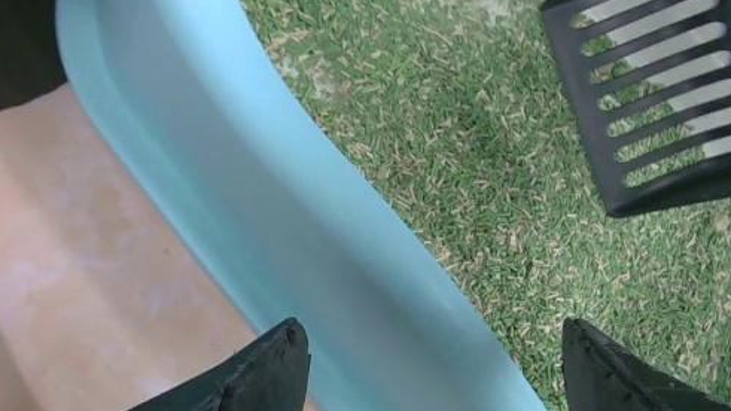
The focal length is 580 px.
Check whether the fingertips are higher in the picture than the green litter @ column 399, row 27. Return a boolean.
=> False
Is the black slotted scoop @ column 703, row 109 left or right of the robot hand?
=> Right
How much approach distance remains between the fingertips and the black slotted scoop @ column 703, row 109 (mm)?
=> 107 mm
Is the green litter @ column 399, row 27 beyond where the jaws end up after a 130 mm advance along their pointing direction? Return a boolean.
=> True
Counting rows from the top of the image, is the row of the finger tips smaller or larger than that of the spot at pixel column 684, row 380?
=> Smaller
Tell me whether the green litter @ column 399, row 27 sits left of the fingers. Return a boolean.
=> True
